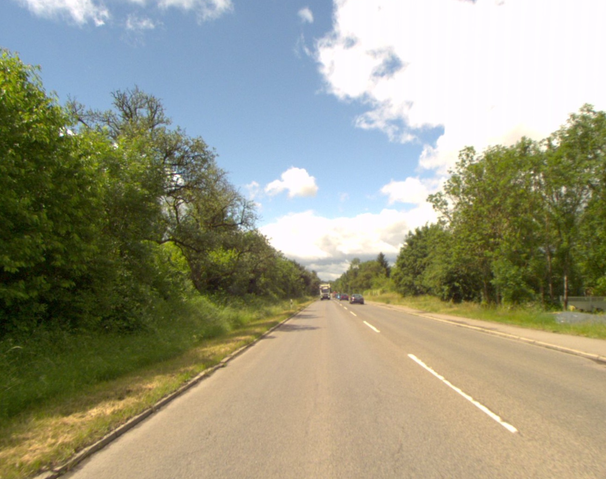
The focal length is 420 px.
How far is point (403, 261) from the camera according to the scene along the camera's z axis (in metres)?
56.5

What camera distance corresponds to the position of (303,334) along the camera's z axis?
1678 cm

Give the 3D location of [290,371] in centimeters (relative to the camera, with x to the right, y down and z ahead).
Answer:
(-24, 290, 897)

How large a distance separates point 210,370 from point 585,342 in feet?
36.8

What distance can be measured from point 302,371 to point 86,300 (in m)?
6.55

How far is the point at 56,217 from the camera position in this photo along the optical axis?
9816 millimetres

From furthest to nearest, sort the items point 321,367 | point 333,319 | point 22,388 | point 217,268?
point 217,268, point 333,319, point 321,367, point 22,388

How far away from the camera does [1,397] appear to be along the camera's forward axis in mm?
6663

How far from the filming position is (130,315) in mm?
13968

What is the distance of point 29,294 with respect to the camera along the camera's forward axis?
9.57 metres

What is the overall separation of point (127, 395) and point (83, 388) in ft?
4.13

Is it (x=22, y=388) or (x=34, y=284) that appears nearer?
(x=22, y=388)

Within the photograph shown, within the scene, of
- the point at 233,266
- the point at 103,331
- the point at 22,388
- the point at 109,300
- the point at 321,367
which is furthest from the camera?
the point at 233,266

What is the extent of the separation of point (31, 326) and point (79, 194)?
325 centimetres

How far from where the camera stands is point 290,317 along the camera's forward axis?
27.0 meters

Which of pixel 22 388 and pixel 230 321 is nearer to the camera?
pixel 22 388

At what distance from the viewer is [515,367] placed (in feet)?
29.4

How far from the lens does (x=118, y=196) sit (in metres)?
13.5

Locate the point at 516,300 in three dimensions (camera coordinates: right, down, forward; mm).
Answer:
(13636, 3878, 25928)

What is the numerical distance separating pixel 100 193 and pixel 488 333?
46.8 feet

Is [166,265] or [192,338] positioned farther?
[166,265]

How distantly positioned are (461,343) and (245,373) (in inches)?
313

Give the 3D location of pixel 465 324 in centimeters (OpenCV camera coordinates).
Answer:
(829, 430, 2063)
